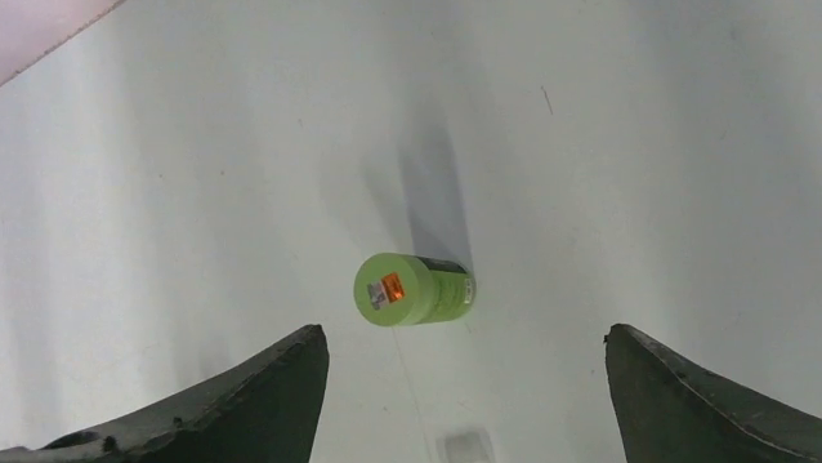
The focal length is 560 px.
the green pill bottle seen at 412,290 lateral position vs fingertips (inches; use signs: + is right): -1.4
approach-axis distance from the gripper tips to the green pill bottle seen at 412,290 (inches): 5.3
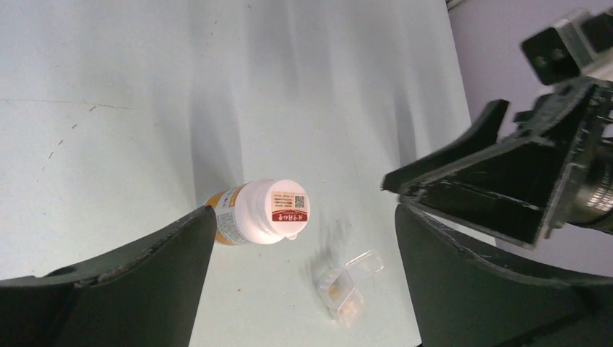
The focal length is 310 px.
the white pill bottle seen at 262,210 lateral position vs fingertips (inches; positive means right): -1.1
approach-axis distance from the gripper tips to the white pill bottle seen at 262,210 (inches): 1.3
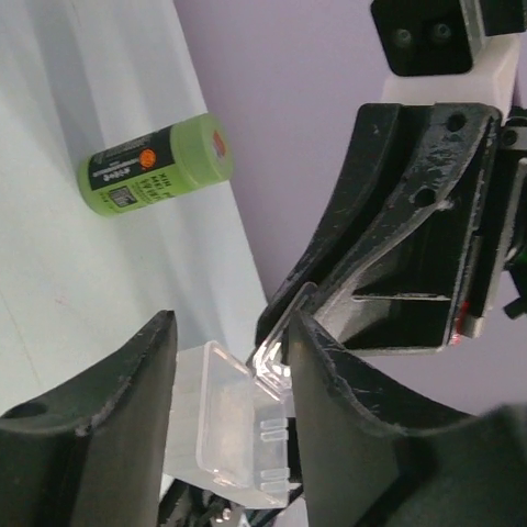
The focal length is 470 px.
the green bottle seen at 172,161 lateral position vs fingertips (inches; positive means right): -1.7
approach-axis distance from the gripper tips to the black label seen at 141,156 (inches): 7.5
